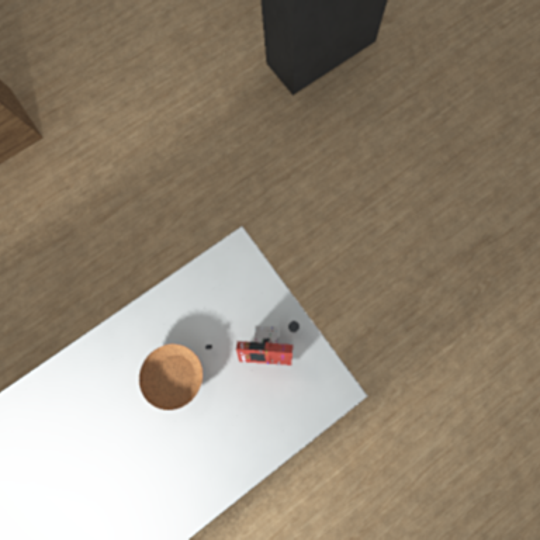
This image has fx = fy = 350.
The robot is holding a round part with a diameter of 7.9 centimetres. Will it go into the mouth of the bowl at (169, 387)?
Yep.
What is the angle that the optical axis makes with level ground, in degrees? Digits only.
79
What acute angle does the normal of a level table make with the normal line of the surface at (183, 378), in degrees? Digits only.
0
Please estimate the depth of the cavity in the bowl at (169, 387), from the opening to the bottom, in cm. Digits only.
3.5
